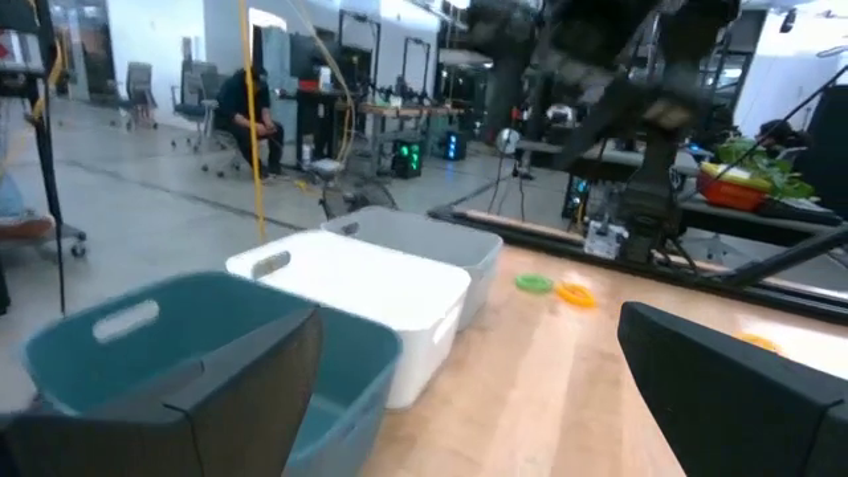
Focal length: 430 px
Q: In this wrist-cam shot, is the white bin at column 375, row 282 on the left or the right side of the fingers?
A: Easy: left.
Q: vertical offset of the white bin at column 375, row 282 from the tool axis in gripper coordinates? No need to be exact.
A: You'd move 0.14 metres down.
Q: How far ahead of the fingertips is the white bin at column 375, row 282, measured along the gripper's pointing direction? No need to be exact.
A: 0.32 metres from the fingertips.
